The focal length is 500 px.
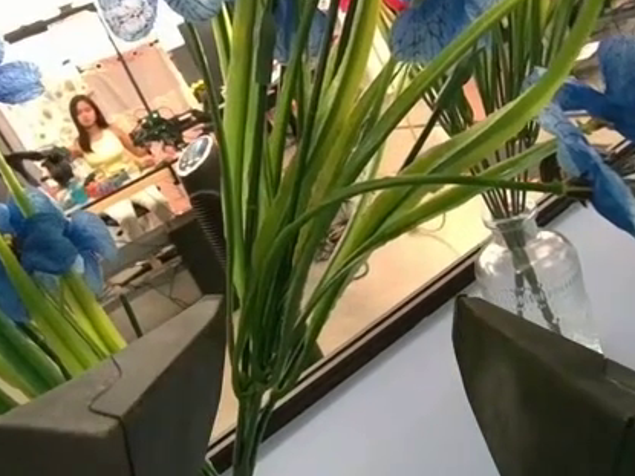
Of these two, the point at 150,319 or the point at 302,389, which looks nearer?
the point at 302,389

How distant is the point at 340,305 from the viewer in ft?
7.99

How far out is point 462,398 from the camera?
36.8 centimetres

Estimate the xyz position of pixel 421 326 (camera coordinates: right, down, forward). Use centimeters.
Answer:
(9.6, 8.2, 46.7)

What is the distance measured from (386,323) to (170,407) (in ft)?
1.34

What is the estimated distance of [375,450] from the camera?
356 mm

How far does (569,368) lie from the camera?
7.2 centimetres

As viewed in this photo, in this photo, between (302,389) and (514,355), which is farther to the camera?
(302,389)

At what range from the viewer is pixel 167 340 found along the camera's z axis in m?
0.08

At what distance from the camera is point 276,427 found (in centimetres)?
41.6

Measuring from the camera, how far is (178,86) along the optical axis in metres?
3.28

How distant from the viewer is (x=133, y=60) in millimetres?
3156

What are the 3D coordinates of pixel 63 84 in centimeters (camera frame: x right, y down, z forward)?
(-156.4, -94.1, 294.8)

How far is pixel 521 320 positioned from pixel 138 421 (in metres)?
0.07

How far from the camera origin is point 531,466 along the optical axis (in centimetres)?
7.9

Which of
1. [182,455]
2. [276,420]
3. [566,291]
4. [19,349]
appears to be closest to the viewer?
[182,455]

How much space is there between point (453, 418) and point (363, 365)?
110 mm

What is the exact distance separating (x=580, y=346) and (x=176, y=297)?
321.9cm

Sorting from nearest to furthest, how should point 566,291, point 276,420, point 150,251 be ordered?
point 566,291 → point 276,420 → point 150,251

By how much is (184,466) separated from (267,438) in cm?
36.0

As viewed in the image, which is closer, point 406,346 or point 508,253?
point 508,253

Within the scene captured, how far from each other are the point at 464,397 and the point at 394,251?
2366 millimetres

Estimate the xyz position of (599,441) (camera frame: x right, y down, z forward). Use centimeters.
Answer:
(3.5, 2.6, 6.4)
